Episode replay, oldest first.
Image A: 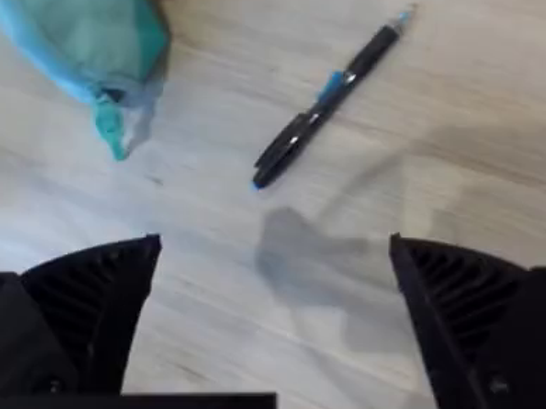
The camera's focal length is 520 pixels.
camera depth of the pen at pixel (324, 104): 13 in.
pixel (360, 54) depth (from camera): 12 in.
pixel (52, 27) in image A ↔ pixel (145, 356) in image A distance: 9 in.
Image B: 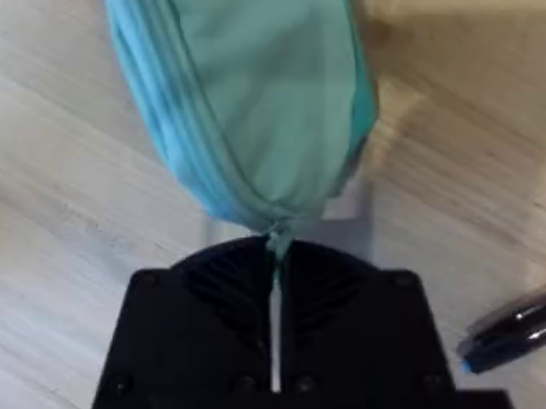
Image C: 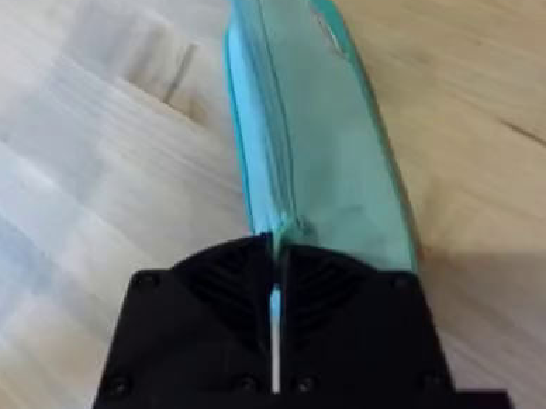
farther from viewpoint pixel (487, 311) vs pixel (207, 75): Pixel (207, 75).
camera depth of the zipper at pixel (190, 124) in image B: 6 in.
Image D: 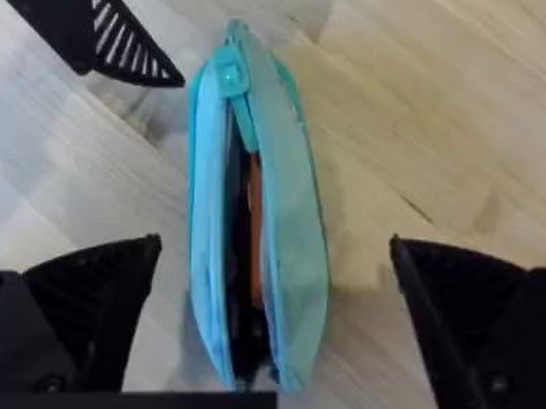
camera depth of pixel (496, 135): 15 in.
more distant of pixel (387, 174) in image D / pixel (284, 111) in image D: Pixel (387, 174) in image D.
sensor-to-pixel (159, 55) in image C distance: 14 in.
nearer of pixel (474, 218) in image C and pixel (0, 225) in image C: Pixel (474, 218) in image C.
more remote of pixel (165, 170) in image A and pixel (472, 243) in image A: Pixel (165, 170) in image A.
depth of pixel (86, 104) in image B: 10 in.
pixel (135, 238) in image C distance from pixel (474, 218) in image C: 8 in.
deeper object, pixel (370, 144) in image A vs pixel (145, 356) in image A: Pixel (145, 356) in image A.
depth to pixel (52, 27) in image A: 11 in.
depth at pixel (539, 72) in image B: 8 in.
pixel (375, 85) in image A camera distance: 12 in.
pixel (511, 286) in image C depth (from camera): 11 in.
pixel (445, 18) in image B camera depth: 8 in.
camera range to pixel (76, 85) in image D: 15 in.
